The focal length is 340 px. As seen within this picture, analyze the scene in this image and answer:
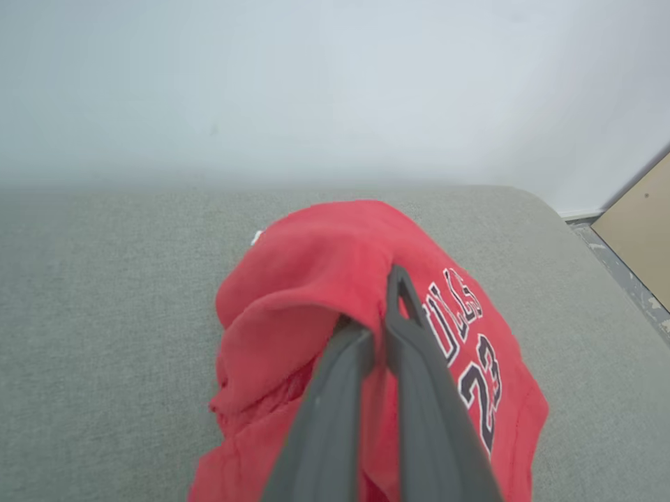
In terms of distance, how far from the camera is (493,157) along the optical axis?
2.222ft

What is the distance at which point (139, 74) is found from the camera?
1.192 ft

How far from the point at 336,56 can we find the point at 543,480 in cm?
48.8

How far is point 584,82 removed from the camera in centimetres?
60.1

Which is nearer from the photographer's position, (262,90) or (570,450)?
(570,450)

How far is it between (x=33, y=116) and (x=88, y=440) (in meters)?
0.327

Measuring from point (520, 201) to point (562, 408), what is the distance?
351 millimetres

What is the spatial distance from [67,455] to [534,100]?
0.763 meters

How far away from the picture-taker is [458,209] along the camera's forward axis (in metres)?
0.455

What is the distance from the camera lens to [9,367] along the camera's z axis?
8.18 inches

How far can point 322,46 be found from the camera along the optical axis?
1.325ft

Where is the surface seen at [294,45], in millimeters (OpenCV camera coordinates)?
(-44, -230, 393)

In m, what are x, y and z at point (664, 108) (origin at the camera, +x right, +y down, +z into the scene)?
(0.868, -0.384, 0.779)

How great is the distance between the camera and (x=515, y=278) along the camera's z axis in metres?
0.390

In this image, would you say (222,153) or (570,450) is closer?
(570,450)

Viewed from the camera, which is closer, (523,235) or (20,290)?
(20,290)

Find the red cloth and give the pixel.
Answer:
(322, 265)

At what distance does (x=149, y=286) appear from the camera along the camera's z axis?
0.866 ft
